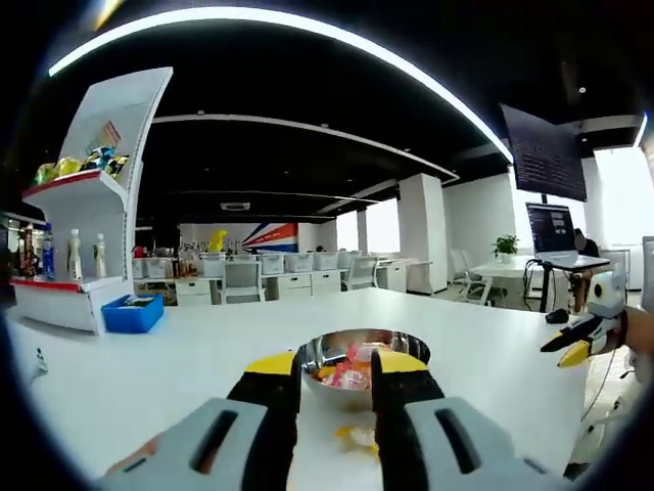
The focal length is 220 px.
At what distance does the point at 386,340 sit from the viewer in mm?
365

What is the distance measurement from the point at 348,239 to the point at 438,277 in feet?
8.62

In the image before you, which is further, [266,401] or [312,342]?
[312,342]

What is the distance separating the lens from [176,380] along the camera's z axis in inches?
10.91

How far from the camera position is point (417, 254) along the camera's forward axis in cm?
423.3

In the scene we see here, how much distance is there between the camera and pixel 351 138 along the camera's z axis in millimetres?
2938

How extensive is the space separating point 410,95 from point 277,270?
270.5cm

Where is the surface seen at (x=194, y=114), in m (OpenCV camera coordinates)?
(-1.737, -1.669, 1.849)

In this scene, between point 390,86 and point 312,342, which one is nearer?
point 312,342

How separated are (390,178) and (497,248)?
305.6 centimetres

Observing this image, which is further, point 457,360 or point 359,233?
point 359,233

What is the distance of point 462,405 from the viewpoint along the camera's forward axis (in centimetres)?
4.7

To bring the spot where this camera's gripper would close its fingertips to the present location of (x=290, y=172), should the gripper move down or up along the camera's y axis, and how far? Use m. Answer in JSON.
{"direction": "up", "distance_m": 1.629}

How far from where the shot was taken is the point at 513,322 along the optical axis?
459 mm

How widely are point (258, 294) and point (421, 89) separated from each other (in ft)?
10.16

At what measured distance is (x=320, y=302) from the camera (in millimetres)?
1008

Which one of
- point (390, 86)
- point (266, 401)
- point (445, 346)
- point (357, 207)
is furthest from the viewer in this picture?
point (357, 207)

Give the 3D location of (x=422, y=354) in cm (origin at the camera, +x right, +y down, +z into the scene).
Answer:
(13.5, 16.2, 28.3)

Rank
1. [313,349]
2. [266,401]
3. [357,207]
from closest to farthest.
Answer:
[266,401] → [313,349] → [357,207]

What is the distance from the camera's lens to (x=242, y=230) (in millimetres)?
5789

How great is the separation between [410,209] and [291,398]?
185.51 inches

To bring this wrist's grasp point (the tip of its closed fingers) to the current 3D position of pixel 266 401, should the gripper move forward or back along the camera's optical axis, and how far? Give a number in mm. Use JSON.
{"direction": "back", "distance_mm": 60}

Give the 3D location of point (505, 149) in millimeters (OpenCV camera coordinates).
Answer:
(2859, -1661, 2472)

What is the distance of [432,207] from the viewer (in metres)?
4.10

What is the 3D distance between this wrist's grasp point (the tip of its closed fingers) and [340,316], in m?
0.67

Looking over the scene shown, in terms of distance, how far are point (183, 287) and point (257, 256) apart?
919mm

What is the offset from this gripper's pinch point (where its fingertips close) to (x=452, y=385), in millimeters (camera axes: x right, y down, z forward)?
(208, 188, 156)
